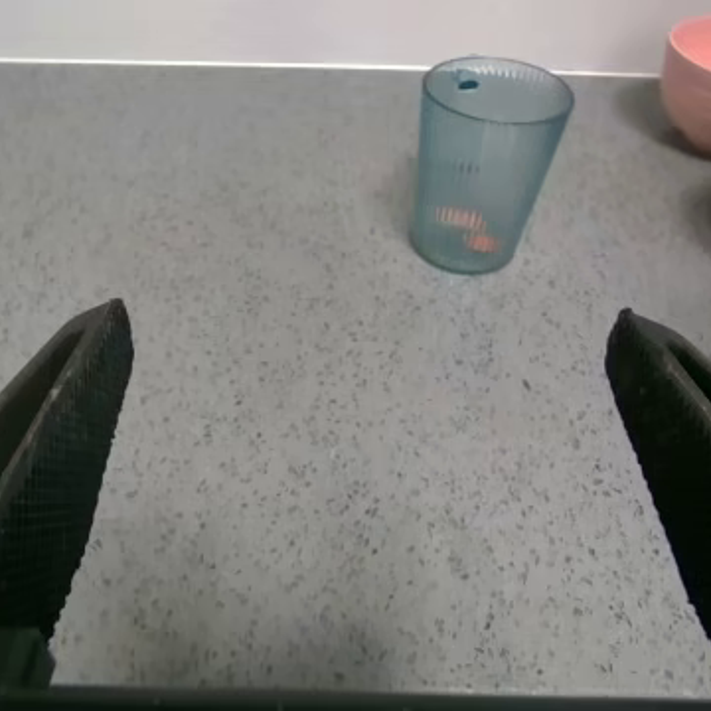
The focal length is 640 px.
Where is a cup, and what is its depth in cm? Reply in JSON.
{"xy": [494, 160], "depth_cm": 34.7}
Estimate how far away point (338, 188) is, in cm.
47.9
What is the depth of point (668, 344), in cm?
10.9
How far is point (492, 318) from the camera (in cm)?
38.5
